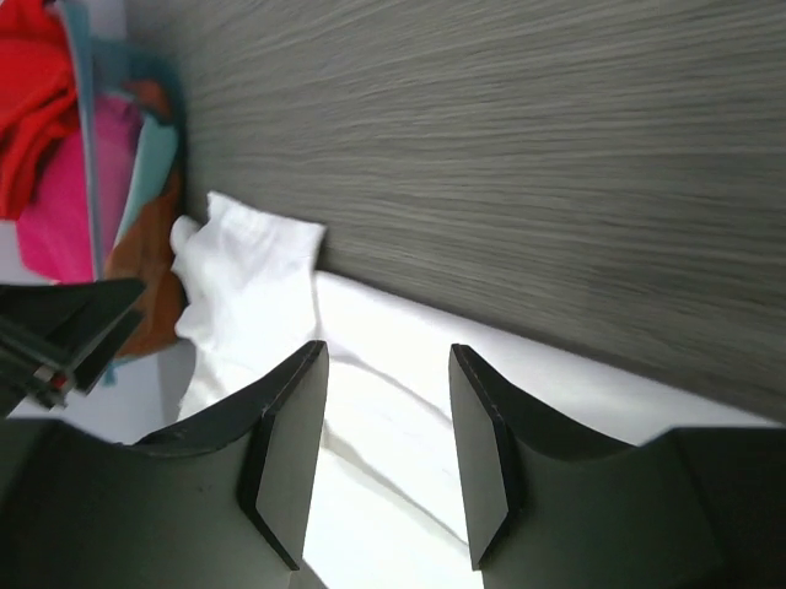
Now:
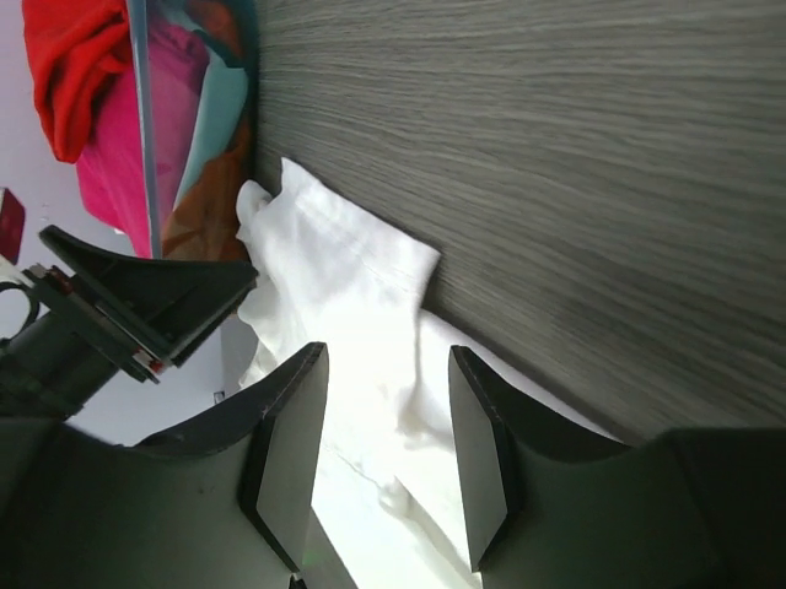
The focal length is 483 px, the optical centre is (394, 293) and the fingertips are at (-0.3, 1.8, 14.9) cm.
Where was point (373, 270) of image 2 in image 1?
[280, 253]
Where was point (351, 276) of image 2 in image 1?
[266, 263]
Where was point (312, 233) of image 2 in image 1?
[235, 242]
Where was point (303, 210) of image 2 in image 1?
[227, 226]
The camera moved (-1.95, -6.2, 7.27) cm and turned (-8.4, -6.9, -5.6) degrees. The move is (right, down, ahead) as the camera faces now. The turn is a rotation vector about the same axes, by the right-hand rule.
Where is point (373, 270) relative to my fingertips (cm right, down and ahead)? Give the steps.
In image 1: (280, 253)
Lens distortion: small
Corrected for the turn = (280, 253) rotated by (8.4, 6.9, 5.6) degrees = (346, 174)
Shift in y = 174 - 270 = -96 px
Pixels from centre = 174 - 293 = -119 px
Depth = (focal length * move down - pixels from centre * move ahead) / shift = (483 * (-6.2) - (-119) * 7.27) / (-96) = (-2994.6 - (-865.13)) / (-96) = -2129.47 / (-96) = 22.2 cm
Right of the camera = (x - centre x) * depth / focal length = (373 - 394) * 22.2 / 483 = -1.0 cm
Down from the camera = (y - centre y) * depth / focal length = (270 - 293) * 22.2 / 483 = -1.1 cm
Offset = (right, down, depth) - fingertips = (-1.0, -1.1, 22.2) - (-0.3, 1.8, 14.9) = (-0.7, -2.9, 7.3) cm
Would the fingertips close on that exact spot? no
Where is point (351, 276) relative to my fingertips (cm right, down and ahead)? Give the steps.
In image 1: (266, 263)
Lens distortion: small
Corrected for the turn = (266, 263) rotated by (8.4, 6.9, 5.6) degrees = (332, 183)
Shift in y = 183 - 276 = -93 px
Pixels from centre = 183 - 293 = -110 px
Depth = (focal length * move down - pixels from centre * move ahead) / shift = (483 * (-6.2) - (-110) * 7.27) / (-93) = (-2994.6 - (-799.7)) / (-93) = -2194.9 / (-93) = 23.6 cm
Right of the camera = (x - centre x) * depth / focal length = (351 - 394) * 23.6 / 483 = -2.1 cm
Down from the camera = (y - centre y) * depth / focal length = (276 - 293) * 23.6 / 483 = -0.8 cm
Offset = (right, down, depth) - fingertips = (-2.1, -0.8, 23.6) - (-0.3, 1.8, 14.9) = (-1.8, -2.6, 8.7) cm
Would the fingertips close on that exact spot? no
